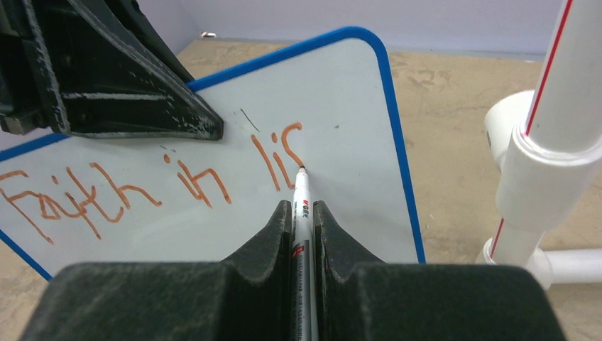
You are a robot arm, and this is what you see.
| the point at (121,22) depth estimate | 0.163 m |
| which nearer the point at (199,102) vs the point at (475,164) | The point at (199,102) |
| the point at (336,89) z-depth | 0.175 m |
| the point at (199,102)–the point at (336,89) distance | 0.079 m |
| the point at (21,47)/the point at (433,217) closer to camera | The point at (21,47) |
| distance camera to the point at (270,108) | 0.184 m |
| 3D distance between the point at (433,217) and the point at (270,108) | 0.218 m |
